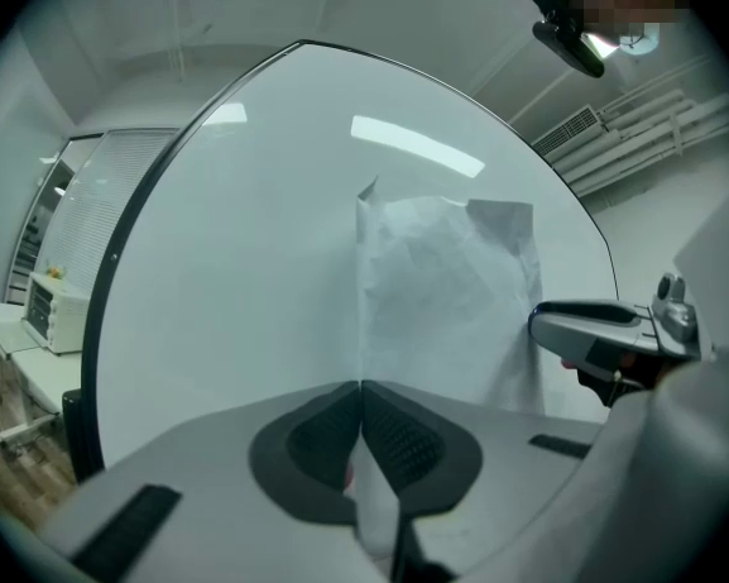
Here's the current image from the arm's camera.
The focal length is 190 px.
> Distance of the paper at [446, 297] relative to point [276, 187]?
146 millimeters
> Next, the distance between point [435, 232] and point [265, 247].
120 millimeters
> Based on this photo, what's the distance between point [272, 122] and point [337, 130]?
61 millimeters
> Is point [276, 187] in excess of 50 millimeters from the lens?
yep
> From where this photo was taken, how far away is the paper at [446, 297]?
135 millimeters
